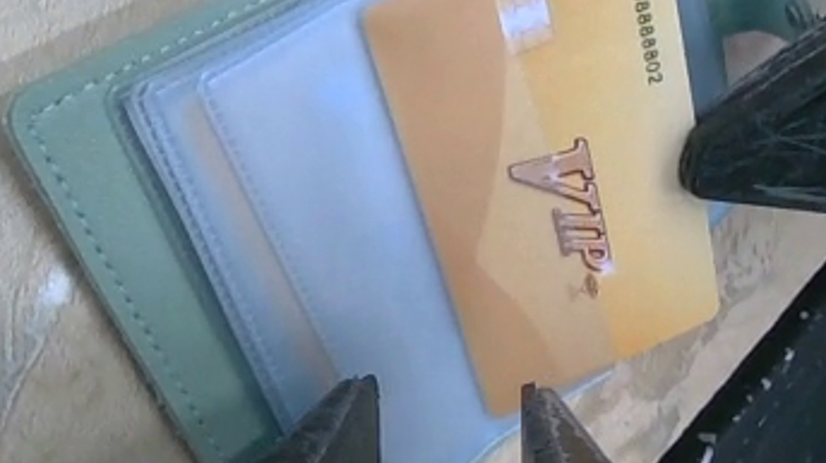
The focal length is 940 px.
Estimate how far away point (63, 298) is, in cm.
13.4
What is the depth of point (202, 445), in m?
0.15
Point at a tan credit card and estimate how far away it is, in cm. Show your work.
Location: (534, 70)
Opposite edges: (422, 212), (689, 125)
Size in the image = sqrt((689 - 422)**2 + (212 - 125)**2) = 281 px
Real size ~ 5.2 cm
Distance = focal length * real size / size in the image = 940 * 5.2 / 281 = 17.4 cm
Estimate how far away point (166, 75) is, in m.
0.14
